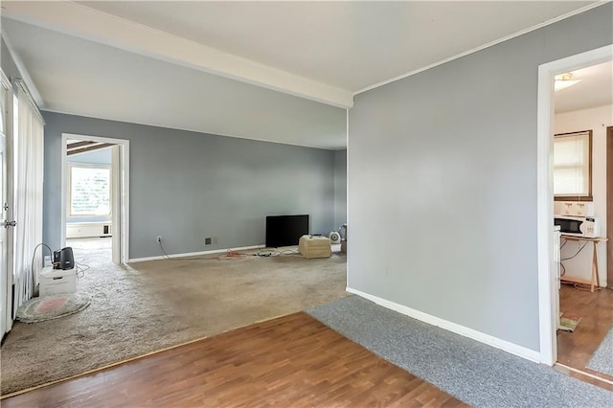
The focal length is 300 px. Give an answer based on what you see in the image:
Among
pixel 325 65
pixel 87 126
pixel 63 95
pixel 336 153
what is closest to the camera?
pixel 325 65

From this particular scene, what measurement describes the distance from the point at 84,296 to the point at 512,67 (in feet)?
16.1

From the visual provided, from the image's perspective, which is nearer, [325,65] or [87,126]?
[325,65]

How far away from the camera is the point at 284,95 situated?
389 cm

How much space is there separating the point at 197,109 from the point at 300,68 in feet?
7.40

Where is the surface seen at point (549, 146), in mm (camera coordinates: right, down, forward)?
(1747, -417, 2172)

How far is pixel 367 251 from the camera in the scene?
354 centimetres

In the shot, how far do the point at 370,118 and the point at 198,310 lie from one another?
2831 millimetres

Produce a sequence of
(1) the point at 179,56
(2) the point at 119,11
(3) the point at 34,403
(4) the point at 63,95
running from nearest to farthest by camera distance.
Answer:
(3) the point at 34,403, (2) the point at 119,11, (1) the point at 179,56, (4) the point at 63,95

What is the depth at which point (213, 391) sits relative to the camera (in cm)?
188

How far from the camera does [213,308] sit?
3.23 metres

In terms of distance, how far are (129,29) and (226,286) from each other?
9.88ft

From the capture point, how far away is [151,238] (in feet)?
18.6

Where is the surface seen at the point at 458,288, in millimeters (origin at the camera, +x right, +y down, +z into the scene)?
(1358, 758, 2699)

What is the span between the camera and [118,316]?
2990mm

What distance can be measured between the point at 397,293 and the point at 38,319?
11.5ft

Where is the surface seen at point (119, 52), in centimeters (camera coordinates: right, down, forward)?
(-171, -139, 276)

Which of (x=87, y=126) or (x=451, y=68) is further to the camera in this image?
(x=87, y=126)

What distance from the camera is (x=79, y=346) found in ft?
7.86

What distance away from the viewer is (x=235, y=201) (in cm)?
670

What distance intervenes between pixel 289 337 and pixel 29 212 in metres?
3.28

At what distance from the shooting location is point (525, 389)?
1.90 m

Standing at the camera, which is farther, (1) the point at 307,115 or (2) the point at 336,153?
(2) the point at 336,153
